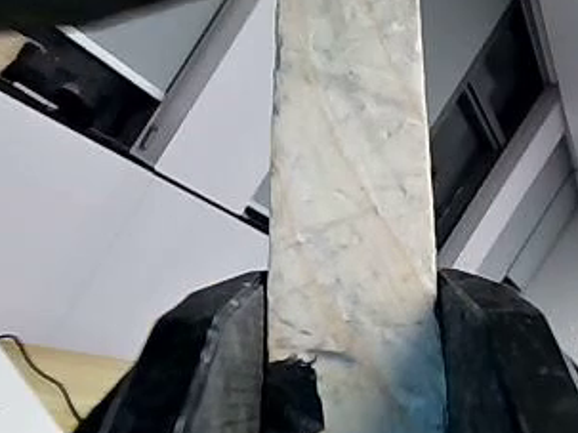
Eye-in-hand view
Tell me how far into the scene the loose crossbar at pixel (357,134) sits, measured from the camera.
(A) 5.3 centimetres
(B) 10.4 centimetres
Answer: (B) 10.4 centimetres
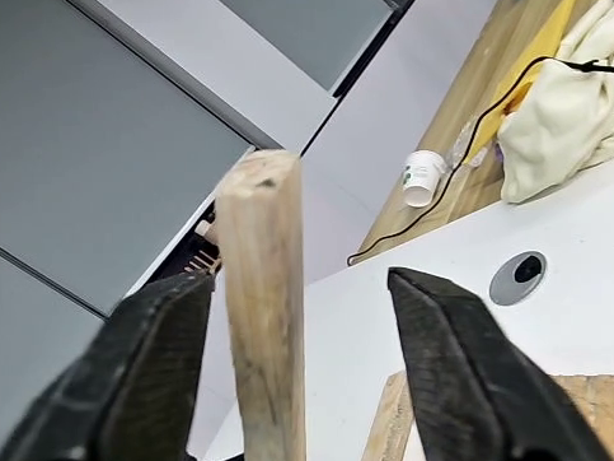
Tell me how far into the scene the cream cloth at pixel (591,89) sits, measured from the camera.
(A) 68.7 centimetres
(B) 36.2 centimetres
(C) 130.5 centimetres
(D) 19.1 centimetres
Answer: (B) 36.2 centimetres
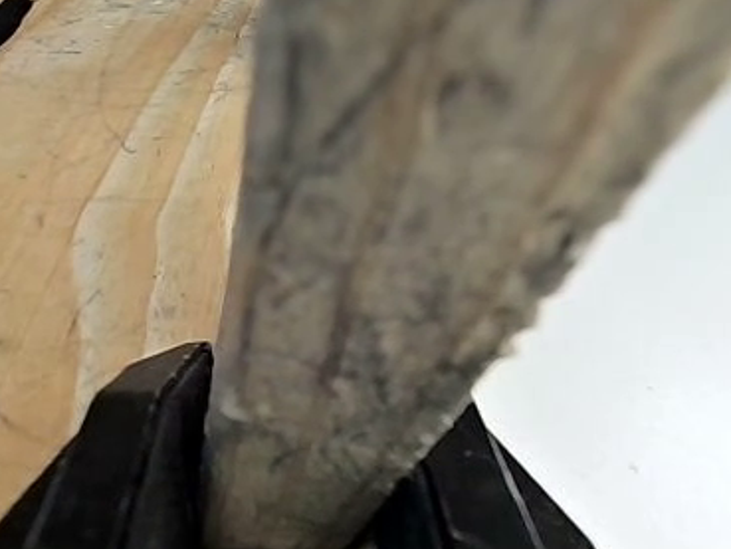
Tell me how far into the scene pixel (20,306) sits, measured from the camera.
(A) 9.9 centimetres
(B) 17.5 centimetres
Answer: (A) 9.9 centimetres
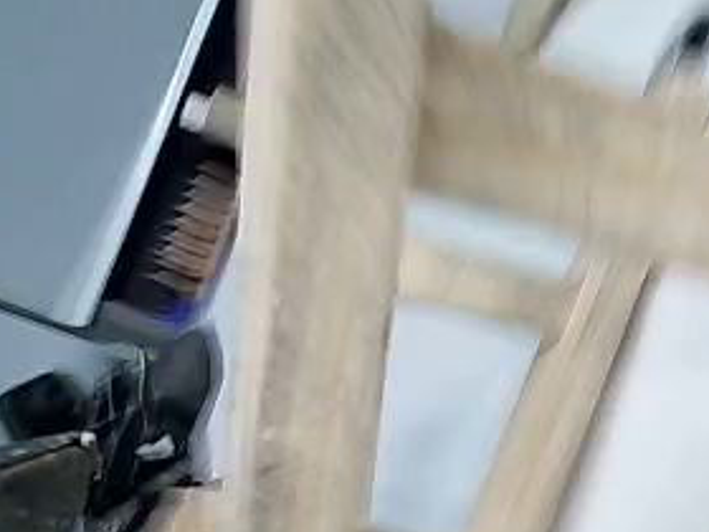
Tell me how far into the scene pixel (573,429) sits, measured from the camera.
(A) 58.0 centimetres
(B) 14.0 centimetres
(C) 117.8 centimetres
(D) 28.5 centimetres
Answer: (D) 28.5 centimetres
